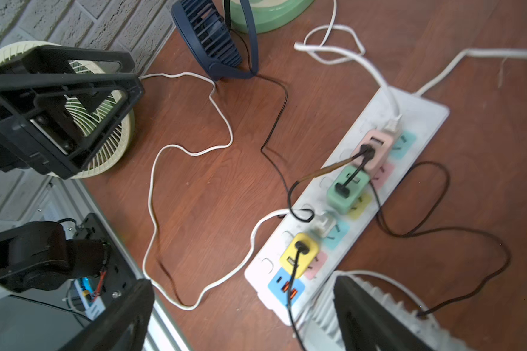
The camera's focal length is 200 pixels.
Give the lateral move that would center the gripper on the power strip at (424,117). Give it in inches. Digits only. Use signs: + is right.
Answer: +8.2
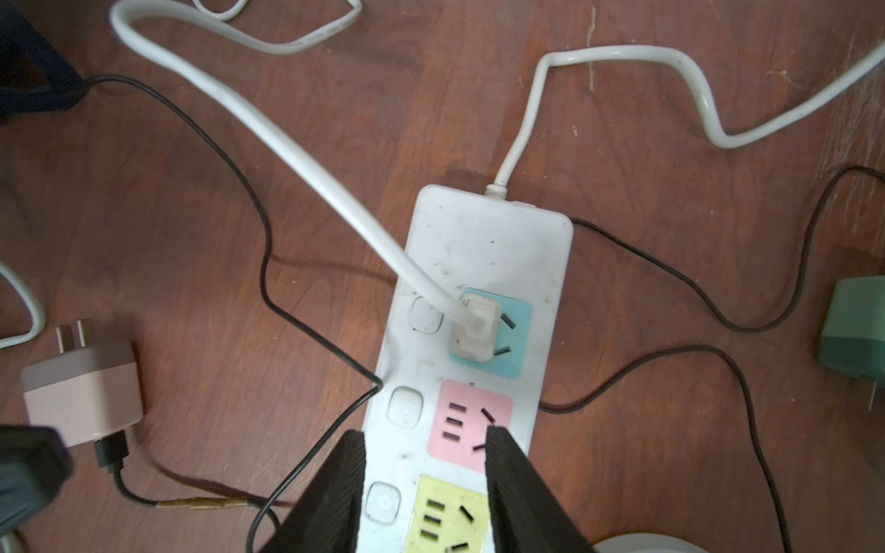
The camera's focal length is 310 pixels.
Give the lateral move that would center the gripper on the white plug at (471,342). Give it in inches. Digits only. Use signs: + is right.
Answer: +0.6
